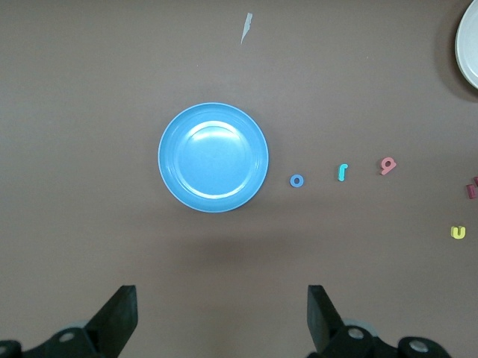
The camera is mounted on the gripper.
In the pointing direction, the distance still to close between the jaws and the blue plate at (213, 156) is 381 mm.
Relative to the jaws, the side-to-side position of the blue plate at (213, 156) is 42 mm to the left.
